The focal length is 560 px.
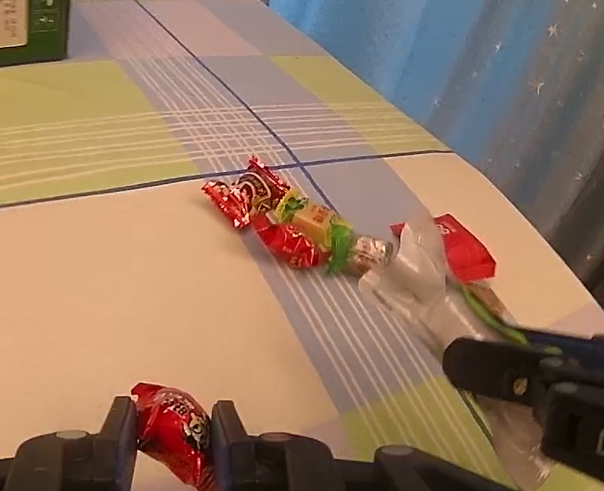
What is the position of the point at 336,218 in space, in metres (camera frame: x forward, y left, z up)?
(0.342, -0.022, 0.016)

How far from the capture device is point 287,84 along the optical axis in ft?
1.56

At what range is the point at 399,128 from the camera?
476 millimetres

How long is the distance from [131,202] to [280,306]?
0.10 metres

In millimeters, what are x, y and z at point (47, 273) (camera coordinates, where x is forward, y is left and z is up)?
(252, 123, -13)

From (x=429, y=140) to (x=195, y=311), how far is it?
295mm

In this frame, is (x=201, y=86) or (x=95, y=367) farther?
(x=201, y=86)

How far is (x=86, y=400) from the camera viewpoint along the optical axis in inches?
8.27

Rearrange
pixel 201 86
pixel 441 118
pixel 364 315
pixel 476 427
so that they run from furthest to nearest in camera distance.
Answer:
pixel 441 118 → pixel 201 86 → pixel 364 315 → pixel 476 427

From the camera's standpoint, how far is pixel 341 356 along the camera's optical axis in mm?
271

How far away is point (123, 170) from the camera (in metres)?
0.33

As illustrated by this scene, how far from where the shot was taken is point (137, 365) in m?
0.23

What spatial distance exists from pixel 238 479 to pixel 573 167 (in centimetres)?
111.0

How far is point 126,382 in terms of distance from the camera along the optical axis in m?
0.22

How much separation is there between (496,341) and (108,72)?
35.9 cm

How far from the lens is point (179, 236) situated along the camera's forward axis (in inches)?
11.73

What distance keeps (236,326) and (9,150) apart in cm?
18.5

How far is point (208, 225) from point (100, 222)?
0.198 feet

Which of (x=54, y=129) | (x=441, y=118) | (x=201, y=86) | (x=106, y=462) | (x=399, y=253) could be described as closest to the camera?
(x=106, y=462)

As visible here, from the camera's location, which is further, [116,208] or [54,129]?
[54,129]

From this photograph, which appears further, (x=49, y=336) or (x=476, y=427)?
(x=476, y=427)

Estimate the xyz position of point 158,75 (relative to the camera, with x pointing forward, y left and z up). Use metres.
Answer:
(0.429, 0.112, 0.139)

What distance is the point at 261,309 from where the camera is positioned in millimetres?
277
